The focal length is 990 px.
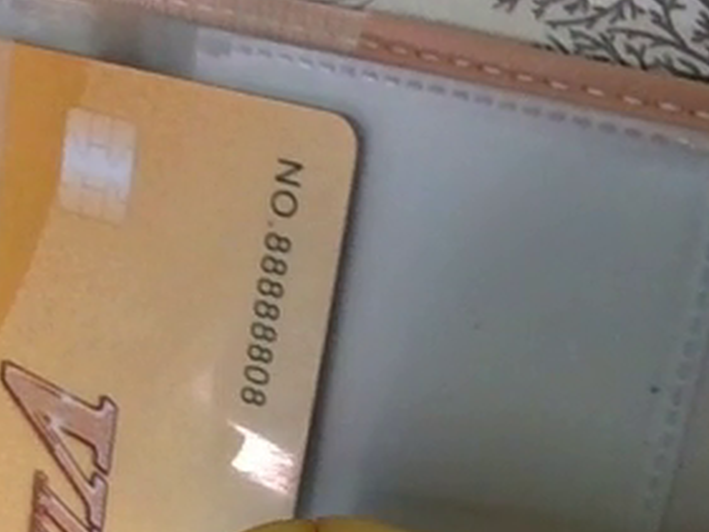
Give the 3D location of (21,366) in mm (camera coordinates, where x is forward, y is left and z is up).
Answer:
(120, 41, -12)

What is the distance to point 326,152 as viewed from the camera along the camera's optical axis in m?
0.099

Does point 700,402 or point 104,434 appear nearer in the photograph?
point 700,402

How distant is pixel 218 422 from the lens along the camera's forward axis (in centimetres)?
11.1

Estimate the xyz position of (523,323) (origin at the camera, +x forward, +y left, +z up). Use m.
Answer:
(0.095, -0.016, -0.005)

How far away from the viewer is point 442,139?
94 millimetres

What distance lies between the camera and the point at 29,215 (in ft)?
0.376

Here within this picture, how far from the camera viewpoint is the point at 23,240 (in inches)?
4.56

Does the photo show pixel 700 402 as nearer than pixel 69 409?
Yes

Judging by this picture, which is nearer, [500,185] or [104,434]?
[500,185]

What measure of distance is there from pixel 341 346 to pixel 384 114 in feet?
0.080

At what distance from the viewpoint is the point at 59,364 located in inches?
4.64

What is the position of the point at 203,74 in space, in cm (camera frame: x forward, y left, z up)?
(10.3, 1.6, 2.0)

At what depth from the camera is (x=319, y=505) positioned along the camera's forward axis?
10.9 cm

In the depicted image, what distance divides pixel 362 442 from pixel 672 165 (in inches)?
1.66

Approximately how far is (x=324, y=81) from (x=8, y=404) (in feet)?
0.194

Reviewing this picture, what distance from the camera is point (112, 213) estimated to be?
0.361 ft

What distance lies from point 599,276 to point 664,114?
0.051 feet

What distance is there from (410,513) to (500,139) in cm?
4.0

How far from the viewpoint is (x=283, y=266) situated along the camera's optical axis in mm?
103
